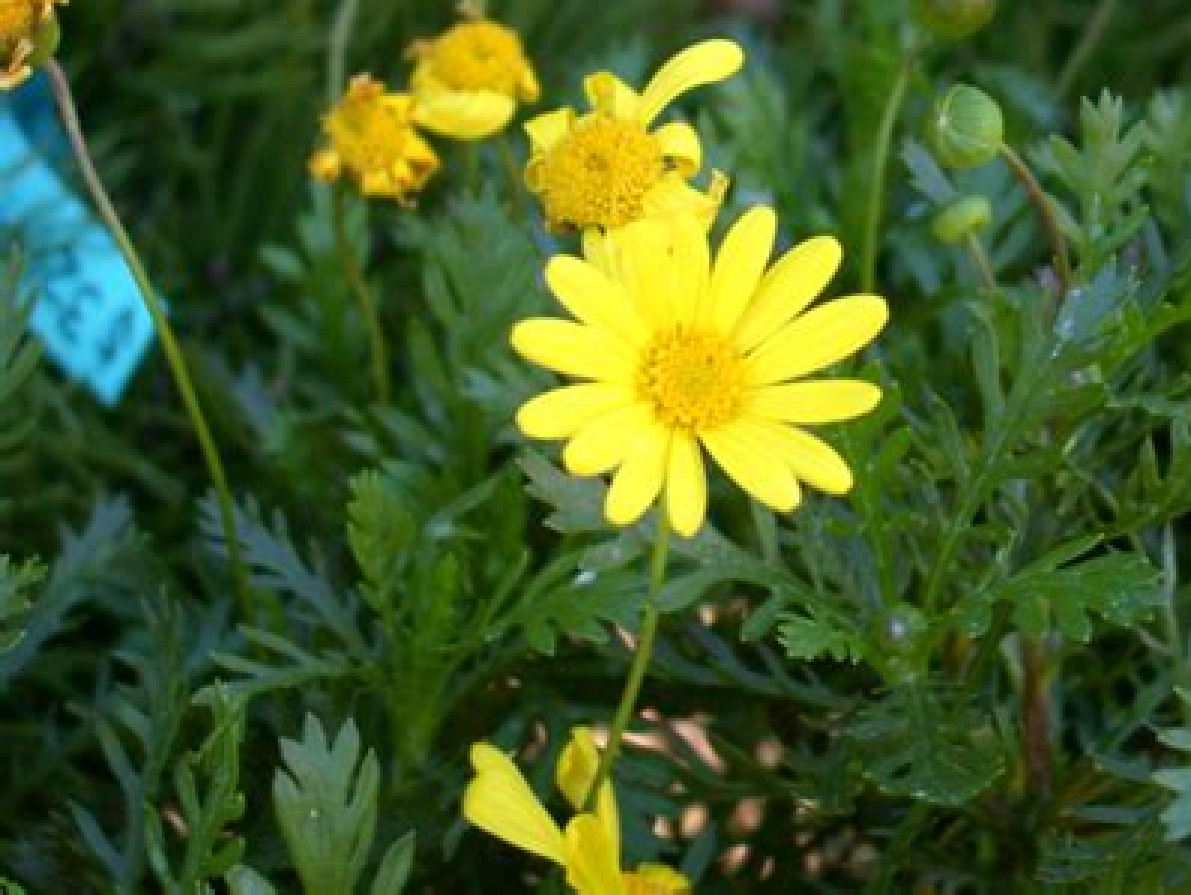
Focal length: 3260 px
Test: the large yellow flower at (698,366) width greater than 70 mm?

No.

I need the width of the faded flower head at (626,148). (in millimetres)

32

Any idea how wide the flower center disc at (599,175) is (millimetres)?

16

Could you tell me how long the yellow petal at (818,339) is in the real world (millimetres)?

19

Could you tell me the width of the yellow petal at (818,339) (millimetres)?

7

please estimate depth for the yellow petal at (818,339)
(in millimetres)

398

